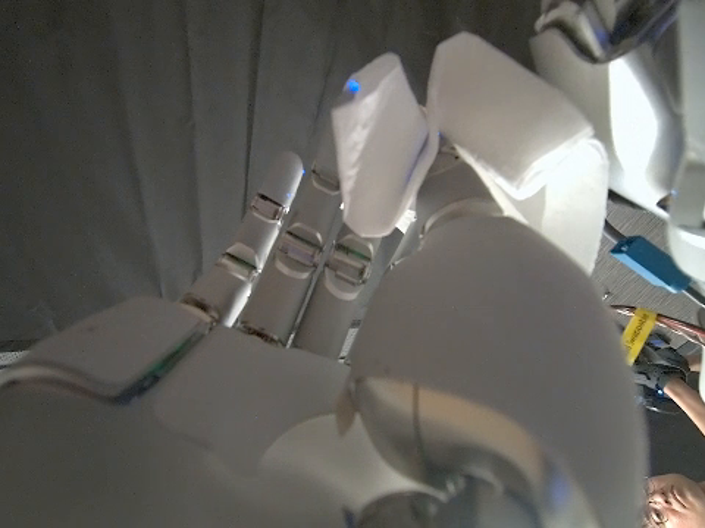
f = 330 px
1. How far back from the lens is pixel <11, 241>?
About 51.1 centimeters
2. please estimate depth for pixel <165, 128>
About 48.1 centimeters
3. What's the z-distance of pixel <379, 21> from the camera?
About 49.5 centimeters
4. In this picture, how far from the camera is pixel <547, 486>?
About 4.6 centimeters
